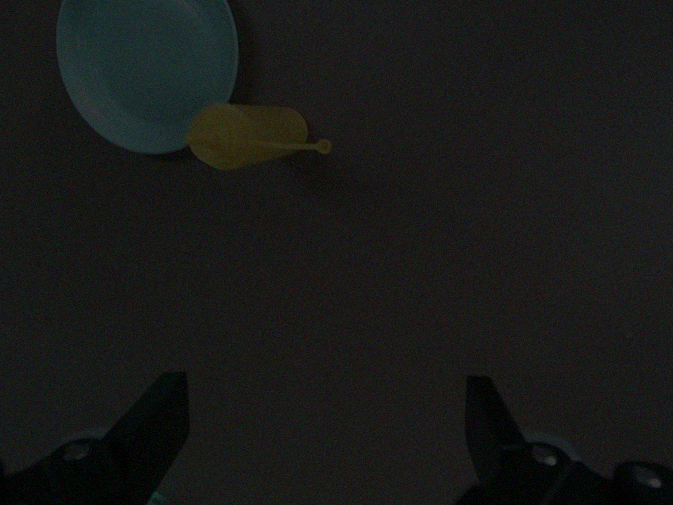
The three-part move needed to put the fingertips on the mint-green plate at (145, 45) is 20.7 centimetres left, 19.2 centimetres up and 34.2 centimetres forward.
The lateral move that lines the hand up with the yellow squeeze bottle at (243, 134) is 7.1 centimetres left.
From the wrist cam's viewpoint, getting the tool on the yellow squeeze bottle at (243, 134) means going up.
